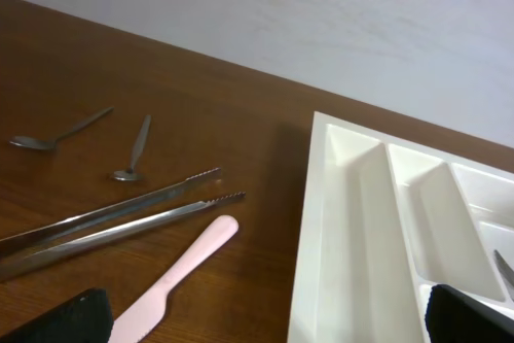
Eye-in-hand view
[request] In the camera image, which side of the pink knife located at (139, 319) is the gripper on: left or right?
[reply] Right
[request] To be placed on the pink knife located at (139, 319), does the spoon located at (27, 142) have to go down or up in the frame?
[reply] Down
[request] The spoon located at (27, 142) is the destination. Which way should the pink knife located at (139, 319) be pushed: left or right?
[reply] Left
